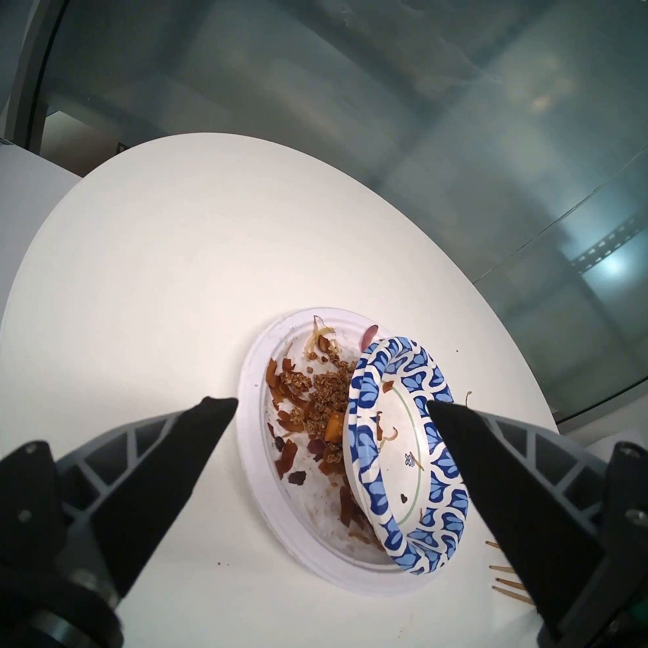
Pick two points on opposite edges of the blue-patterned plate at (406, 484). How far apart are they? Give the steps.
Physical span ≈ 16.4 cm
Edge pixels: (385, 339), (421, 573)
Span in the image = √((421 - 385)² + (573 - 339)²) = 237 px
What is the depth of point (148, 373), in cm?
20.6
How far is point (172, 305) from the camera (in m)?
0.247
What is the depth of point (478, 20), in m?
0.540
